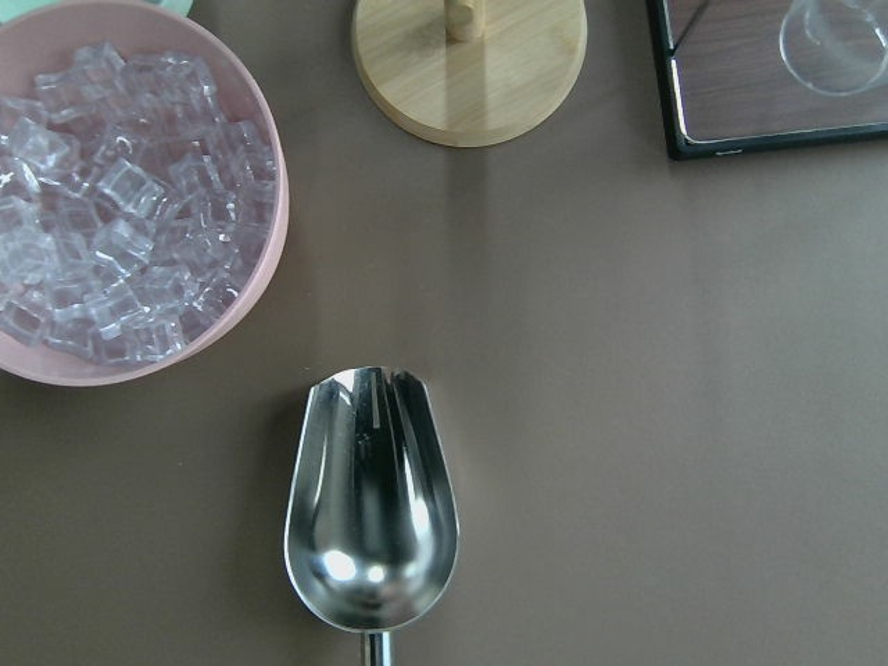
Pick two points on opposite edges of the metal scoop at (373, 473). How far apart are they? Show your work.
Actual size ≈ 14.9 cm
Opposite edges: (367, 634), (378, 368)
Size in pixels = √((378 − 367)² + (634 − 368)²) = 266 px
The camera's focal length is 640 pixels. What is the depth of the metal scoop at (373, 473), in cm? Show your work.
Distance from the camera = focal length × actual size / size in pixels = 640 × 14.9 / 266 = 35.8 cm
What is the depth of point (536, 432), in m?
0.394
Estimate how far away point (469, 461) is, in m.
0.395
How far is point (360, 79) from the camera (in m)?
0.421
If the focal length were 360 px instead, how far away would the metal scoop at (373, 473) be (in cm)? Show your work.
Distance from the camera = focal length × actual size / size in pixels = 360 × 14.9 / 266 = 20.2 cm
